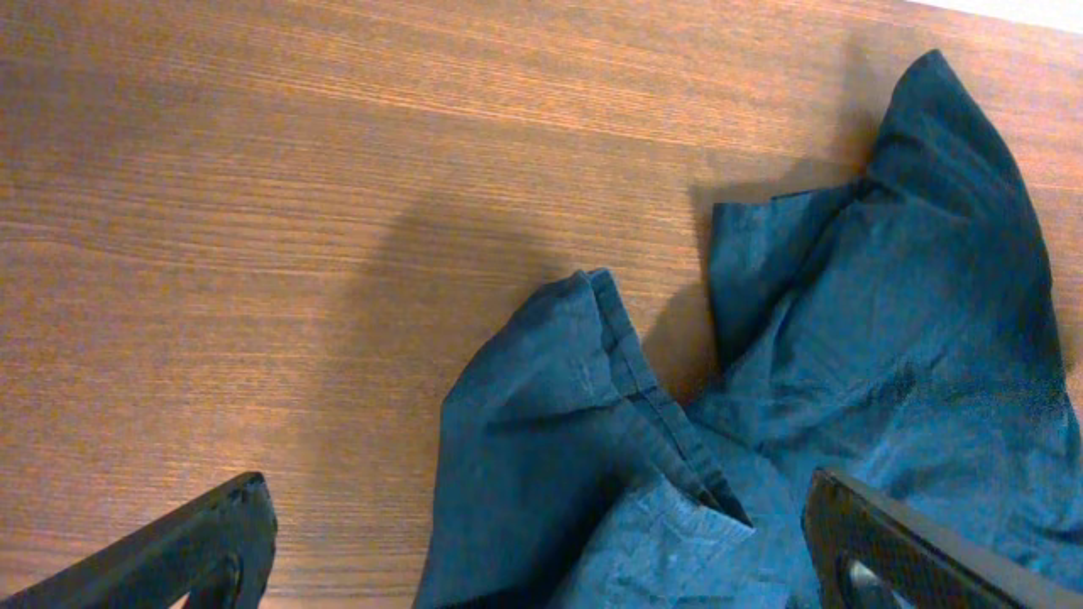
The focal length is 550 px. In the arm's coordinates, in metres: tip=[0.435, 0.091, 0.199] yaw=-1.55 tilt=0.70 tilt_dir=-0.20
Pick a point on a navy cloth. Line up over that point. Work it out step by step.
Navy cloth: at (618, 501)
Going straight down, the gripper lands at: (477, 457)
Error right in the image ≈ 0.048 m
Error up in the image ≈ -0.014 m
Image right, in the arm's axes = (cos(yaw), sin(yaw)) = (cos(-1.55), sin(-1.55)) = (0.021, -1.000)
Image up, in the arm's axes = (-sin(yaw), cos(yaw)) = (1.000, 0.021)
Move = error right · image right + error up · image up = 0.048 · (0.021, -1.000) + (-0.014) · (1.000, 0.021) = (-0.013, -0.048) m
Target = tip + move = (0.435, 0.091) + (-0.013, -0.048) = (0.422, 0.043) m
Length of the move = √((-0.013)² + (-0.048)²) = 0.050 m
Lined up before the move (within 0.02 m)? 0.050 ≥ 0.02, so no
